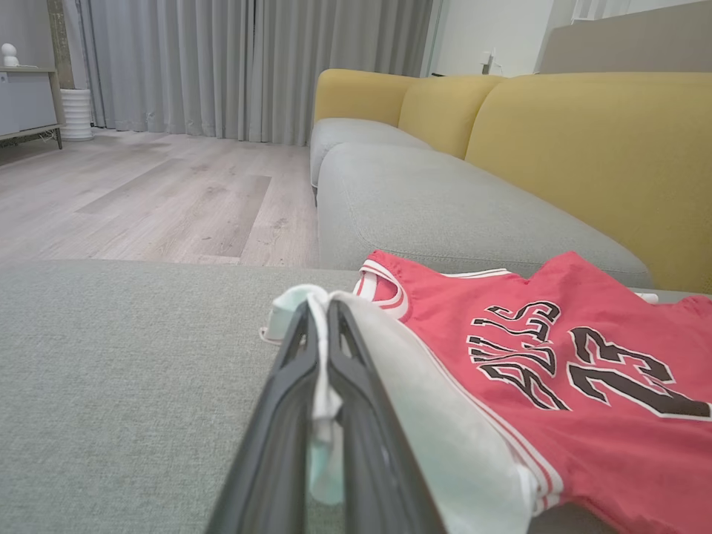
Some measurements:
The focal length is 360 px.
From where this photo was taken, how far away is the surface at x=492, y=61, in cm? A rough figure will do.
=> 211 cm, roughly.
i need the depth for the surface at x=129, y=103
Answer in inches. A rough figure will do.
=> I'd estimate 125 in.
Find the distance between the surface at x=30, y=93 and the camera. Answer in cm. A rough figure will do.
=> That's 195 cm.
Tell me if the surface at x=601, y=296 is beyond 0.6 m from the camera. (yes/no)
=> no
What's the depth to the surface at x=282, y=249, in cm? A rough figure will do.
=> The depth is 132 cm.
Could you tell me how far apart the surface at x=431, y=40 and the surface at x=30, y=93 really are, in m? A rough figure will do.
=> My estimate is 2.96 m.
